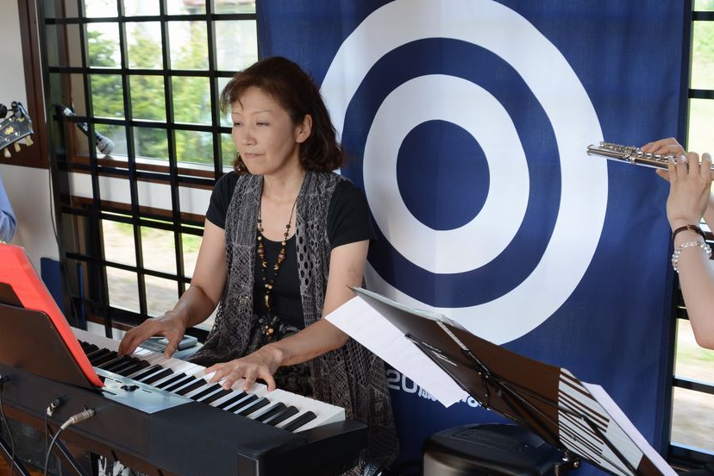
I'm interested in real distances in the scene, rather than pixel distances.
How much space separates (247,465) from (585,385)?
648 mm

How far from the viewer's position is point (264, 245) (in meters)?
2.77

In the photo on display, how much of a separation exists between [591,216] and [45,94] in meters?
2.37

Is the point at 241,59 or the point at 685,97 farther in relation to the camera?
the point at 241,59

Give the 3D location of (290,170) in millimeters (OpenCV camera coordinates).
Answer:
(-177, -177, 2751)

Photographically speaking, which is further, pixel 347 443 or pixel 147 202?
pixel 147 202

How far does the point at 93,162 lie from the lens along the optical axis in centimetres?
398

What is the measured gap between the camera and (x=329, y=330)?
2561mm

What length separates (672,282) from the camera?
2.45 metres

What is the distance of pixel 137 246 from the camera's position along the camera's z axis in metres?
3.94

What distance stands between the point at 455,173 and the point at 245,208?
1.88 ft

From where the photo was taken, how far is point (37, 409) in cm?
216

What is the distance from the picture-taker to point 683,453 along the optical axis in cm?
268

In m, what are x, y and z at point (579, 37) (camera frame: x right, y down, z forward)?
(0.53, -0.48, 2.50)

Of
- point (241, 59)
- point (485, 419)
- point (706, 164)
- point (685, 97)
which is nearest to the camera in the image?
point (706, 164)

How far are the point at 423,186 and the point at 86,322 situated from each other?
1.94 meters

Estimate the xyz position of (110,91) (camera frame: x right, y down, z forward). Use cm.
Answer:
(-92, -54, 389)

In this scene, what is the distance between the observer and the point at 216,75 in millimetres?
3519

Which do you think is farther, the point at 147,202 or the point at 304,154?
the point at 147,202

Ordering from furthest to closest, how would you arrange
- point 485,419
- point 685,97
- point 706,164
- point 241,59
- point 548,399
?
point 241,59
point 485,419
point 685,97
point 706,164
point 548,399

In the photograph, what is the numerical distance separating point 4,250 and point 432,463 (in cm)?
119

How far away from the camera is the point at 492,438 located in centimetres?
255

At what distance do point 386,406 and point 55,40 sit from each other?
2.09m
